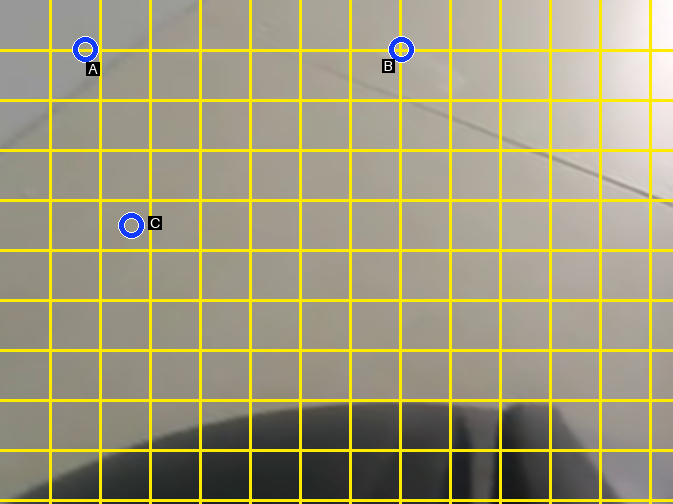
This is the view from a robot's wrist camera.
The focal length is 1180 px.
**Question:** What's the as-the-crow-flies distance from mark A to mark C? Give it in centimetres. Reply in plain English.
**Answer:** The distance is about 12.1 centimeters.

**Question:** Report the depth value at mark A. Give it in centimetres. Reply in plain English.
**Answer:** Roughly 74.4 centimeters from the viewpoint.

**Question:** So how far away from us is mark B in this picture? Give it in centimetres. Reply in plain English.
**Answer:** Approximately 85.8 centimeters.

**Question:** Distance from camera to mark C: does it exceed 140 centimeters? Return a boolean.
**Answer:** False

